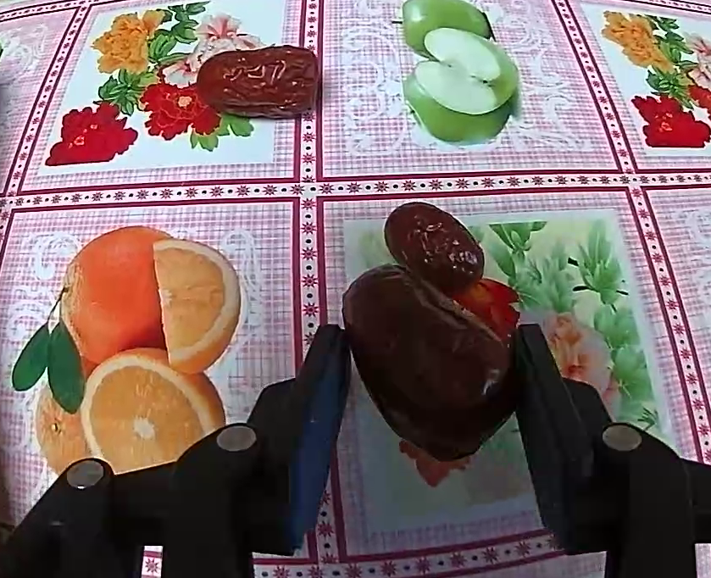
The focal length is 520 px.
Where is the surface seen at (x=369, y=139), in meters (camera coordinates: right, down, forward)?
(0.004, -0.054, 0.185)

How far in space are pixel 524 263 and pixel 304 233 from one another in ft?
0.240

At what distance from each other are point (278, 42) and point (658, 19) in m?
0.203

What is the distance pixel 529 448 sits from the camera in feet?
0.315

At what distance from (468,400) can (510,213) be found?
93 mm

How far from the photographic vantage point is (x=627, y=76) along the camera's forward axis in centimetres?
20.1

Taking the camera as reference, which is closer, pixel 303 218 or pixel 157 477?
pixel 157 477

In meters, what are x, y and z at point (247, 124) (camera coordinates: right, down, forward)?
(-0.042, -0.060, 0.187)

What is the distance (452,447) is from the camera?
0.352 ft

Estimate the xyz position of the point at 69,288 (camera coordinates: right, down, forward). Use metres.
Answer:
(-0.099, 0.003, 0.162)

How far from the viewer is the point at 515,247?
0.555 ft

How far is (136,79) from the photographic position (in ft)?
0.644

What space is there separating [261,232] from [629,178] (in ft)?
0.459

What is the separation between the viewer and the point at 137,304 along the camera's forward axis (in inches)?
6.31

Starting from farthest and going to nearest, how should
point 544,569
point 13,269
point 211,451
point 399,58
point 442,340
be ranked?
point 399,58 > point 13,269 > point 544,569 > point 442,340 > point 211,451

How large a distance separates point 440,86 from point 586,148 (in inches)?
2.51

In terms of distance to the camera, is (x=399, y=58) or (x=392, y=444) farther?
(x=399, y=58)

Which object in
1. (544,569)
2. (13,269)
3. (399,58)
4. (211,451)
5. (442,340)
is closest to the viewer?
(211,451)

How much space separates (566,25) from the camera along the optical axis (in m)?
0.212

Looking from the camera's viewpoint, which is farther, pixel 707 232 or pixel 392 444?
pixel 707 232

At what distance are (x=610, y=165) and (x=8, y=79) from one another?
27.8 centimetres

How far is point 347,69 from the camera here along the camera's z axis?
7.77 inches

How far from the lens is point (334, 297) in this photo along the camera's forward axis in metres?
0.162
